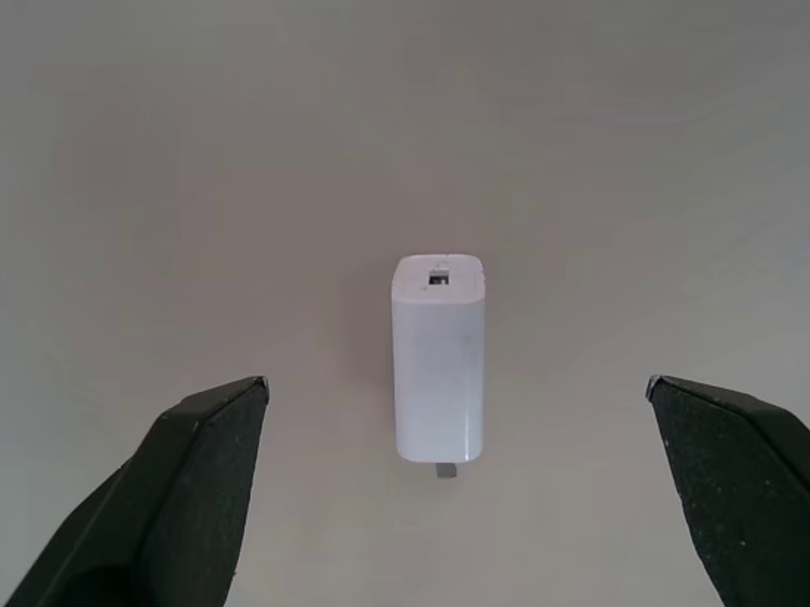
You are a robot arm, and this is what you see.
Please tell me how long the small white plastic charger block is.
Around 6 centimetres
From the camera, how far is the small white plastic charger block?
Around 14 centimetres
